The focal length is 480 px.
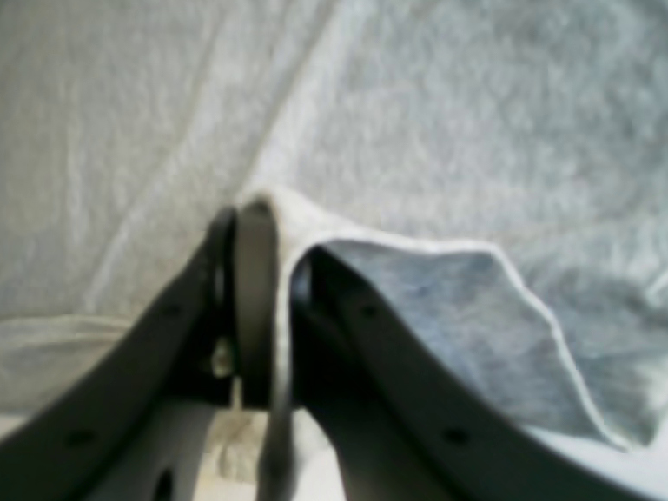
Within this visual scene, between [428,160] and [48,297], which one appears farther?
[48,297]

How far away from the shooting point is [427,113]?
20.1cm

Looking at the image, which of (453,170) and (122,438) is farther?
(453,170)

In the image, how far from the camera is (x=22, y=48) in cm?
40.7

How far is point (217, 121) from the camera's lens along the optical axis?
26.9 centimetres

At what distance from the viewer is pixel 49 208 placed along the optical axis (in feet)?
1.137

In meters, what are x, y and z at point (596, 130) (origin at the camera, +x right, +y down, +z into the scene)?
(0.088, -0.041, 0.177)

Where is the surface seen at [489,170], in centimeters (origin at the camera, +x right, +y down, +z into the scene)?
(5.7, -3.0, 18.9)

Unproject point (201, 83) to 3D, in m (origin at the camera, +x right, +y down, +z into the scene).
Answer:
(-0.080, -0.099, 0.279)

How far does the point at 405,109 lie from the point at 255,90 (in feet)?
0.308

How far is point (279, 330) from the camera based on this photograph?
0.296 ft

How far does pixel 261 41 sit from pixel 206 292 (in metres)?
0.214

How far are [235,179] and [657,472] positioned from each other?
0.695 feet

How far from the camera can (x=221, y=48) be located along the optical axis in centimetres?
27.4

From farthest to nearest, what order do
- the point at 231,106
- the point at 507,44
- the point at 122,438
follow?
the point at 231,106 → the point at 507,44 → the point at 122,438

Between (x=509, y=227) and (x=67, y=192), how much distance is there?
0.307m

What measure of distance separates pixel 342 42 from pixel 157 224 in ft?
0.488

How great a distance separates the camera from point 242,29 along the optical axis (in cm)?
26.9

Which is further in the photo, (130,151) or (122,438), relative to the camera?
(130,151)

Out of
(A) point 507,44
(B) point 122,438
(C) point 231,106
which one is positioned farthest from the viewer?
(C) point 231,106

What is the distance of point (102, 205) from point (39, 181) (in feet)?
0.316

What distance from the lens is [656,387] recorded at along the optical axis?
0.156m

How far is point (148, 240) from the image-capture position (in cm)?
28.4
